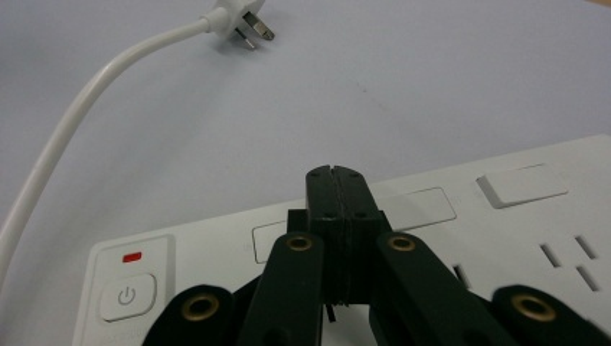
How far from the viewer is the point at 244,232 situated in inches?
4.52

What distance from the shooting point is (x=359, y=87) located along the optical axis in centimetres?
19.0

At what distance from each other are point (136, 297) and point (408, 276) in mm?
89

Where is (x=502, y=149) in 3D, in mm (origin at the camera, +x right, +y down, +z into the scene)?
(100, -12, 158)

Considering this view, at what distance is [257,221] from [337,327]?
5.1 cm

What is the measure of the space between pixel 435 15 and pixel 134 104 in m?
0.218

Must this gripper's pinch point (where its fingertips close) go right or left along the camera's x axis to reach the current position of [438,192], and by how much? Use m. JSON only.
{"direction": "right", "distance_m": 0.042}

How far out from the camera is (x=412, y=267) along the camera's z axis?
0.204 ft

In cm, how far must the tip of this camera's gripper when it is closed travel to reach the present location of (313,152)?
5.5

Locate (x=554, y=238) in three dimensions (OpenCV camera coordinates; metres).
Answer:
(0.085, 0.022, 0.106)

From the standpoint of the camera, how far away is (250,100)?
0.626ft

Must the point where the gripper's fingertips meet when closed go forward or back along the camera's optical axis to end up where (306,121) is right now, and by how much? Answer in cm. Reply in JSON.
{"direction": "forward", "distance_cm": 6.5}

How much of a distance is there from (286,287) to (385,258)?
22 millimetres

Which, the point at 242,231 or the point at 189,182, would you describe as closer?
the point at 242,231

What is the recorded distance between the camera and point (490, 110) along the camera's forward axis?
173 millimetres

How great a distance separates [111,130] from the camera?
18.4cm

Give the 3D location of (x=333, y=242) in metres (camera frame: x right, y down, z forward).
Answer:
(0.007, 0.017, 0.077)

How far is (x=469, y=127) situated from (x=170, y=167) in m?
0.160

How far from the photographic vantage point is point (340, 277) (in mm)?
79

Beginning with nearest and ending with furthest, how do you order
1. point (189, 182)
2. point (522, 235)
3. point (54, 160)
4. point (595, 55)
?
1. point (522, 235)
2. point (54, 160)
3. point (189, 182)
4. point (595, 55)

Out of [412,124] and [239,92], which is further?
[239,92]

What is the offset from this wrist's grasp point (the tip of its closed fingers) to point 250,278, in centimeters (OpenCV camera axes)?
(-2.7, 2.9, -0.7)

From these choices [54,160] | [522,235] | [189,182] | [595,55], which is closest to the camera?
[522,235]

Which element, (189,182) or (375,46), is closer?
(189,182)

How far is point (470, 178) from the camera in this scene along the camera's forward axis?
0.121 metres

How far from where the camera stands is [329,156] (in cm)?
16.2

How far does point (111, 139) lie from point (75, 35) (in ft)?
0.439
